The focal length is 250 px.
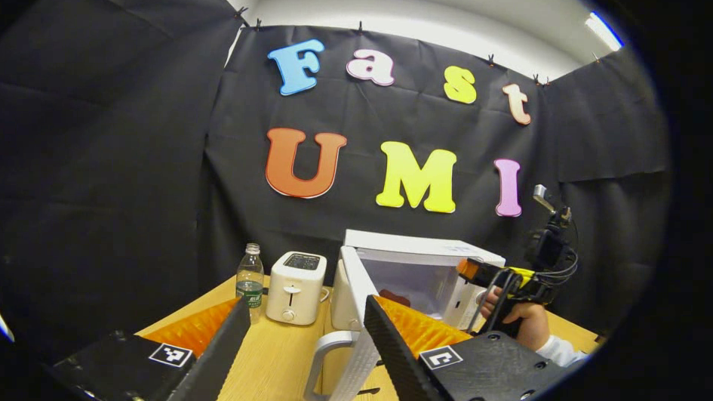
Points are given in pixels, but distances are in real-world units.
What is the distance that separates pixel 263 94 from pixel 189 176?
48.0 centimetres

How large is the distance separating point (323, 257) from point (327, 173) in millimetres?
378

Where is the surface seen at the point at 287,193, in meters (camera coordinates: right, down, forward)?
(-0.250, -0.027, 0.847)

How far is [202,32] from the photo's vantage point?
0.563 m

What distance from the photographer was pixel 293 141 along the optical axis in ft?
2.824

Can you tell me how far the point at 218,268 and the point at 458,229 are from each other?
0.971 m

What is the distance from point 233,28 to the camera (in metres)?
0.706

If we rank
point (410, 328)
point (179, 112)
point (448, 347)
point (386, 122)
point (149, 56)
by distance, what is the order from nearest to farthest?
point (448, 347) < point (410, 328) < point (149, 56) < point (179, 112) < point (386, 122)

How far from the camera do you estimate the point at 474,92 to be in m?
0.994

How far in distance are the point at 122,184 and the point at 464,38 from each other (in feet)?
5.939

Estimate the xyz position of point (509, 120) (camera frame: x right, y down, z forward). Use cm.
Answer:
(79.2, -43.3, 97.5)

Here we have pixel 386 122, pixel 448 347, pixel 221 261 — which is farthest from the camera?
pixel 386 122

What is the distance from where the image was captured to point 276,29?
2.778ft

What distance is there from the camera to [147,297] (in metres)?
0.513

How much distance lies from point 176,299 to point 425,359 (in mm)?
951

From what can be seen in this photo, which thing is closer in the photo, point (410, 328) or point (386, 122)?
point (410, 328)

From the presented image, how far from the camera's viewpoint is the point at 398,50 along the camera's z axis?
952mm

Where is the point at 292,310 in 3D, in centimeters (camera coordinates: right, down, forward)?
(-13.1, 27.8, 46.8)

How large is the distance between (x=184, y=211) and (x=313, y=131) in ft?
1.948

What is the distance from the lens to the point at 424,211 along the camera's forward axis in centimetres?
92.6

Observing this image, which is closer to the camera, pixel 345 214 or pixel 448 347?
pixel 448 347

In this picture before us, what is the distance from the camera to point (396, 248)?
1.719 ft

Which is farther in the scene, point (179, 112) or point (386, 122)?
point (386, 122)
